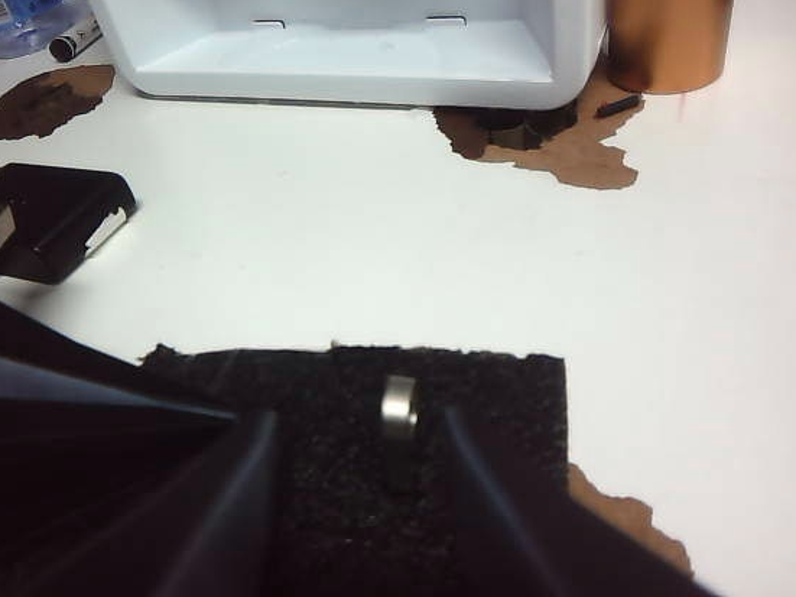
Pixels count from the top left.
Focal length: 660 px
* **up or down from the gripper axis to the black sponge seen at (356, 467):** down
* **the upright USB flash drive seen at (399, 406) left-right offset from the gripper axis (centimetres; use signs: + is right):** +1.7
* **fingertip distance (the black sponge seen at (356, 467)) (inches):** 1.3
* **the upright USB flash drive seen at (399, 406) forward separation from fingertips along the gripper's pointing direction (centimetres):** 2.2
